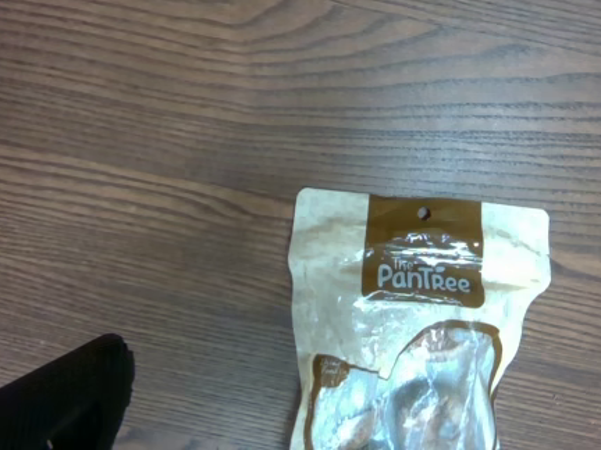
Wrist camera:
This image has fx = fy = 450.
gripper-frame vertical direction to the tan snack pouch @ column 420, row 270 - Down
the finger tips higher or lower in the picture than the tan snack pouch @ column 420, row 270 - Lower
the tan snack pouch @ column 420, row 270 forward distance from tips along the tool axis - 146 mm
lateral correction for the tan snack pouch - Right
